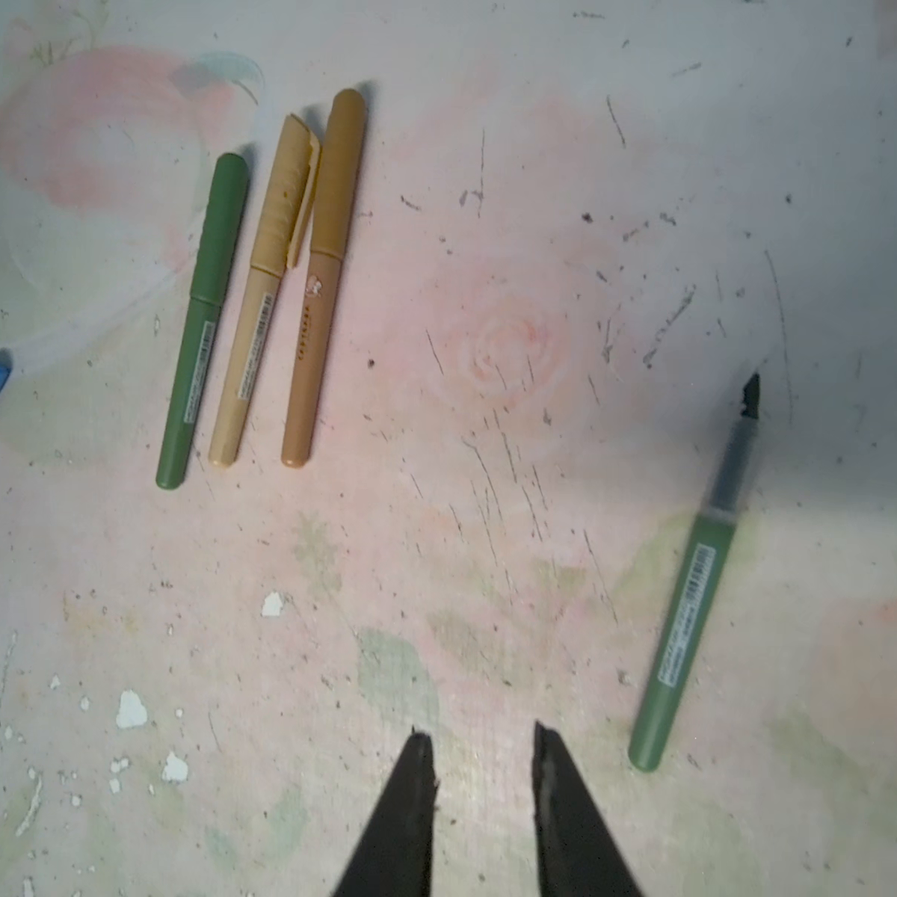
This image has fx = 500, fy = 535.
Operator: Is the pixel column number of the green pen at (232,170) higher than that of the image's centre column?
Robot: no
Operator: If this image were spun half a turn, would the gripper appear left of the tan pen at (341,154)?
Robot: yes
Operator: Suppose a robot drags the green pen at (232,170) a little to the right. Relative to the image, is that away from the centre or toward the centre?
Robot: toward the centre
